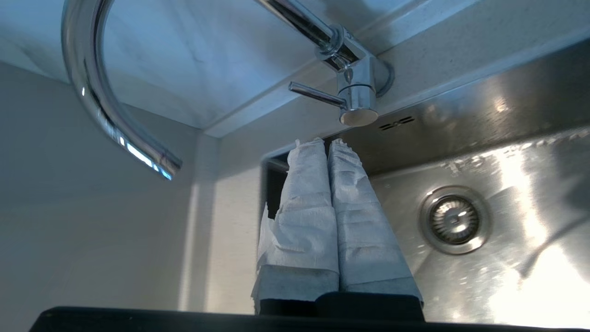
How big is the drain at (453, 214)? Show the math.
True size ≈ 11.5 cm
Edge pixels: (451, 186), (458, 253)
Size in the image = √((458 − 451)² + (253 − 186)²) = 67 px
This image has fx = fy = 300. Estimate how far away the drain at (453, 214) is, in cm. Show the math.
Distance from the camera = focal length × true size ÷ size in the image = 300 × 11.5 ÷ 67 = 51.5 cm
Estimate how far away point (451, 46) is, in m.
0.35
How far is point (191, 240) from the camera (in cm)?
58.9
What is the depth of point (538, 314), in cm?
41.5
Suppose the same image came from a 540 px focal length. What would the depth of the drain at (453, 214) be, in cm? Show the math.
Distance from the camera = focal length × true size ÷ size in the image = 540 × 11.5 ÷ 67 = 92.7 cm
